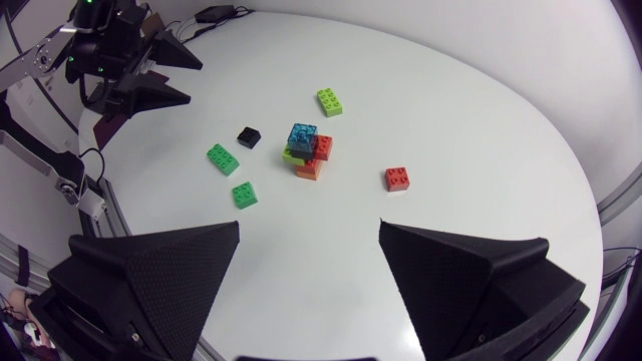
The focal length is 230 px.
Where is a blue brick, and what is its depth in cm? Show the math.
Position in the image: (304, 131)
Edge pixels: (300, 150), (304, 124)
Apparent span = sqrt((304 - 300)^2 + (150 - 124)^2) = 26 px
True span: about 3.4 cm
Distance from the camera = focal length * true span / apparent span = 230 * 3.4 / 26 = 30.1 cm
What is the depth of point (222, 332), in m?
0.247
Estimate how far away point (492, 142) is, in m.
0.364
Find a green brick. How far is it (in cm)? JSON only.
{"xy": [222, 158], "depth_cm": 38.3}
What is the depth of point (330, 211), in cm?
33.5
